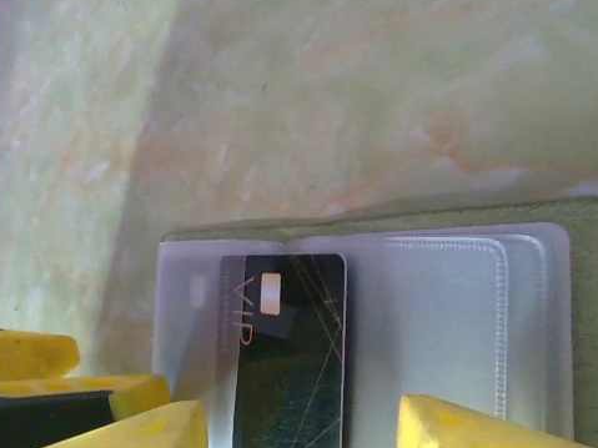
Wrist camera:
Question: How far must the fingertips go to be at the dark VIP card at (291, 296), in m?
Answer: I estimate 0.049 meters.

